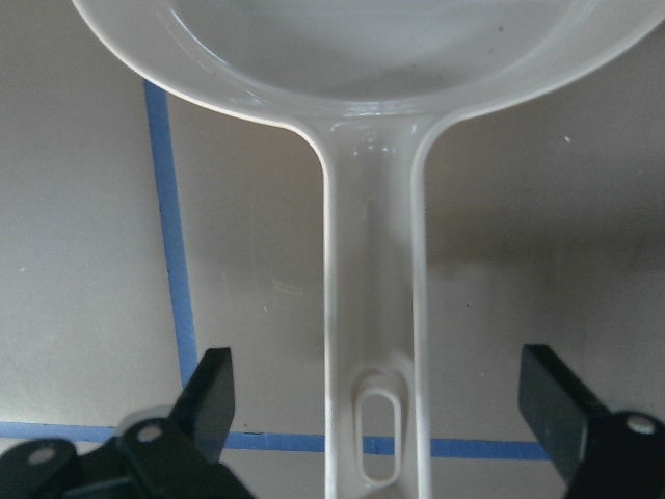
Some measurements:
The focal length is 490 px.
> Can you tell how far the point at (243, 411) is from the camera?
24.5 centimeters
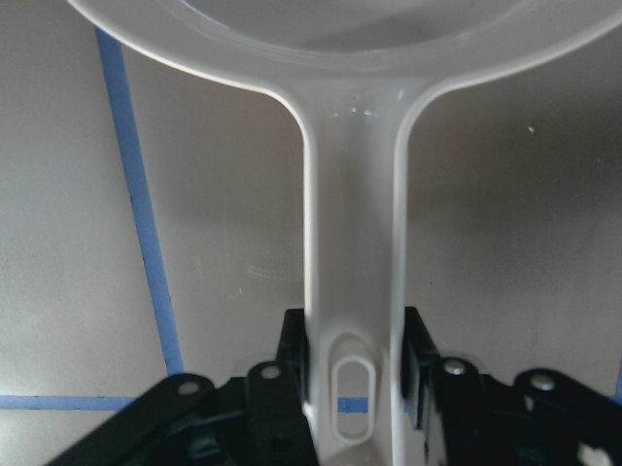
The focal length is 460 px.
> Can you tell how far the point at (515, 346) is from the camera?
23.0 centimeters
